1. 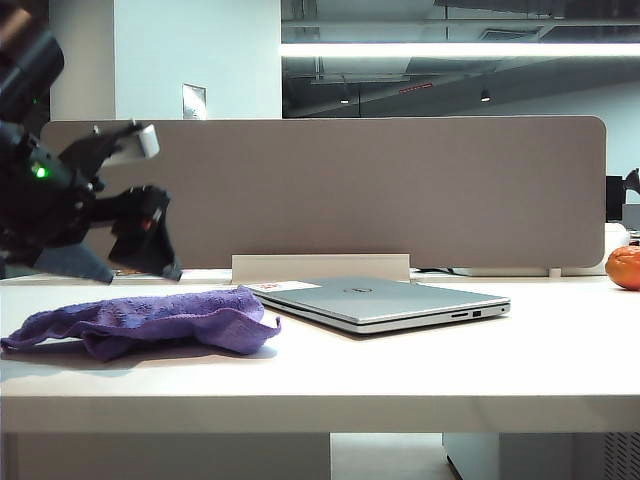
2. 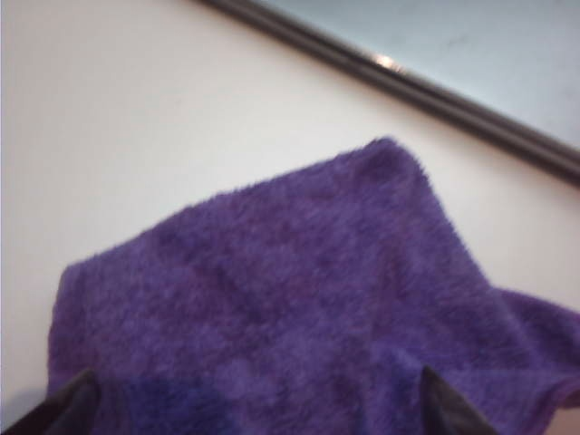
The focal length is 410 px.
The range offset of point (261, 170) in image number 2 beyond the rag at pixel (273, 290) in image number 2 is 70 mm.
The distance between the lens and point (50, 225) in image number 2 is 184 mm.
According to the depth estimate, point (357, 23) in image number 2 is 237 mm from the camera.
